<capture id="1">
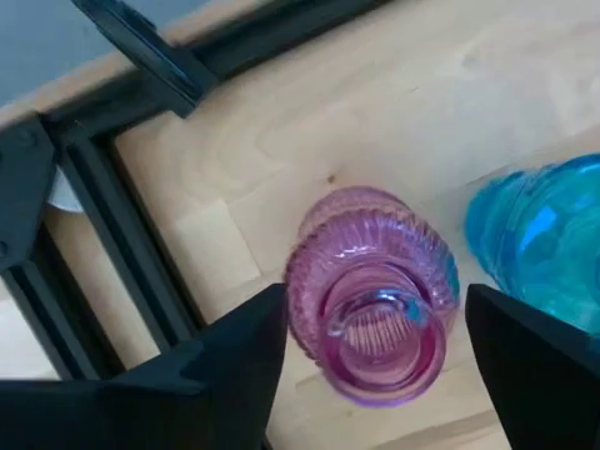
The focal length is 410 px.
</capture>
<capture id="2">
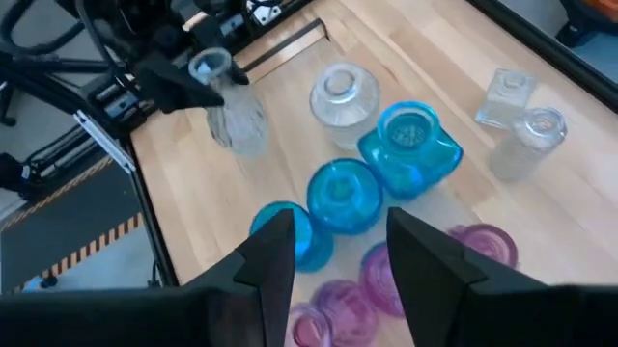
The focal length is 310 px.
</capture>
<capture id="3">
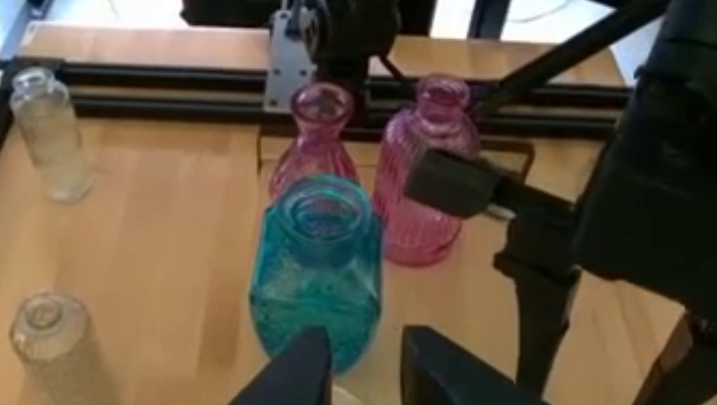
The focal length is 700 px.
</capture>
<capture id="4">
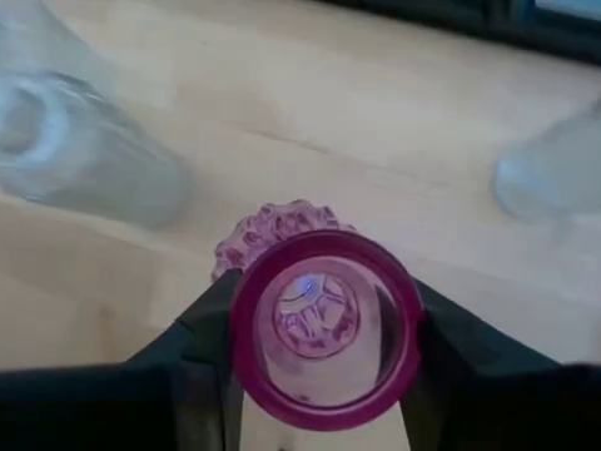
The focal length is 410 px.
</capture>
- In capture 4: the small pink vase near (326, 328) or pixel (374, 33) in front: The small pink vase near (326, 328)
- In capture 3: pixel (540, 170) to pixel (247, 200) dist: 31.4 centimetres
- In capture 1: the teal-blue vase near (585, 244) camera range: 12.0 centimetres
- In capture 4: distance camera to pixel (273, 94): 27.2 centimetres
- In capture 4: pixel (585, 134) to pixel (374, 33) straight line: 14.8 centimetres
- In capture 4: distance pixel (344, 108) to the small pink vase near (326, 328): 21.6 centimetres
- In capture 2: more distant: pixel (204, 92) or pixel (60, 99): Pixel (60, 99)
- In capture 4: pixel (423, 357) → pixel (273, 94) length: 23.1 centimetres
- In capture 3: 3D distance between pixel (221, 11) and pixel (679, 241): 217.7 centimetres
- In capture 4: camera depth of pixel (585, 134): 18.1 centimetres
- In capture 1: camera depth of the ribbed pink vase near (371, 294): 10.5 centimetres
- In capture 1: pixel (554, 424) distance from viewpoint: 6.5 centimetres
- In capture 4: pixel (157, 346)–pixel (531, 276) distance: 25.5 centimetres
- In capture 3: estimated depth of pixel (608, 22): 70.0 centimetres
